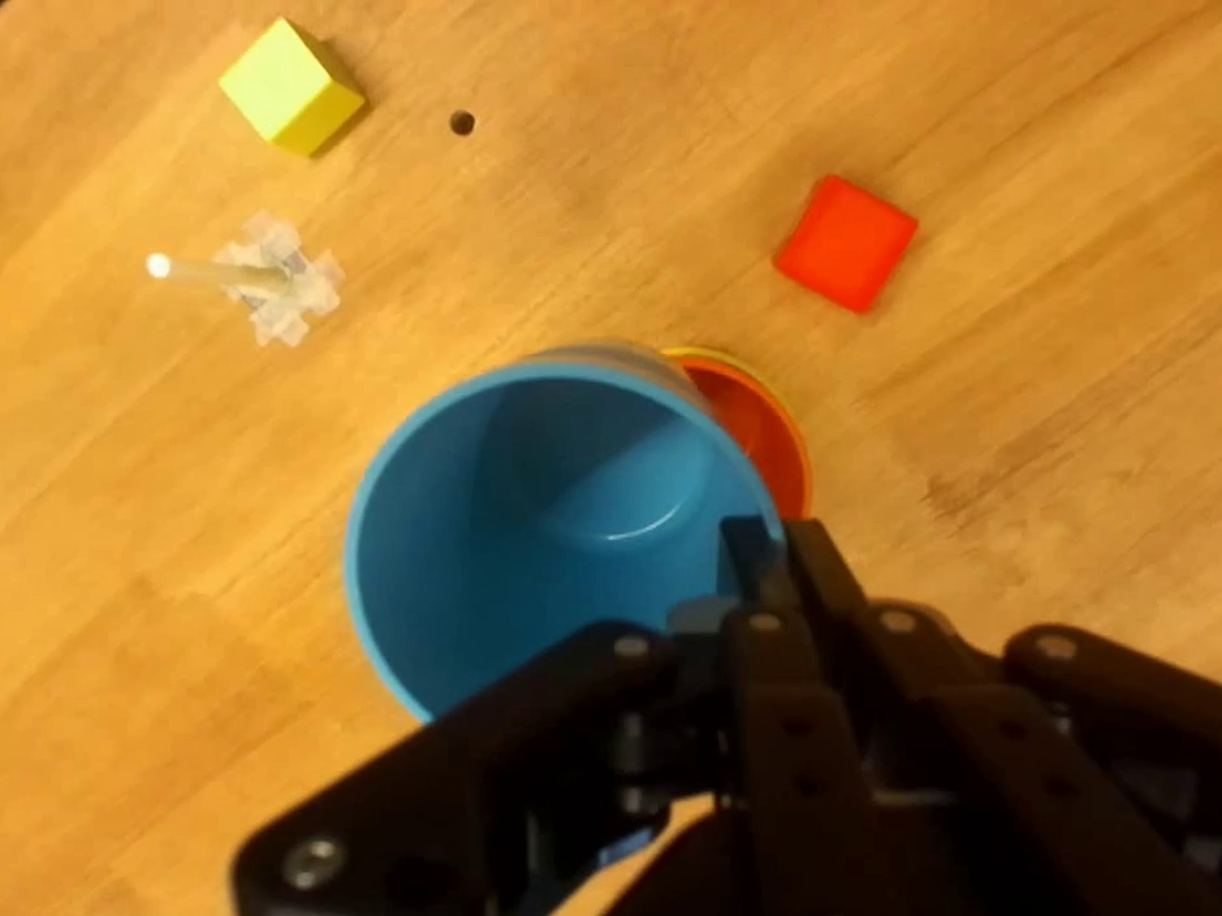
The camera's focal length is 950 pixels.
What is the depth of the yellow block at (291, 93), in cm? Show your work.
Actual span ~ 3.9 cm
Endpoints: (254, 131), (331, 54)
Span in the image = sqrt((331 - 254)**2 + (131 - 54)**2) = 109 px
Depth = focal length * actual span / span in the image = 950 * 3.9 / 109 = 34.0 cm
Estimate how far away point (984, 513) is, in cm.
38.0
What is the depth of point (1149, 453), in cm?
36.6
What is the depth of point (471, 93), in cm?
36.2
